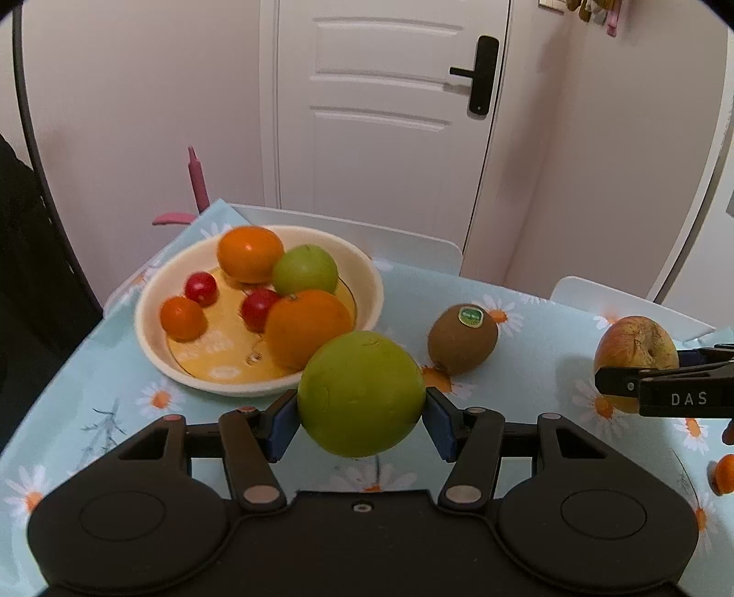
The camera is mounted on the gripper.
Relative to the surface at (x=429, y=413), the cream bowl near (x=152, y=349) is further back by 73 mm.
Going straight from the cream bowl near (x=152, y=349) to the green apple near (x=361, y=393) covers 165 mm.
The worktop near (x=542, y=390) appears at a camera distance of 241 mm.
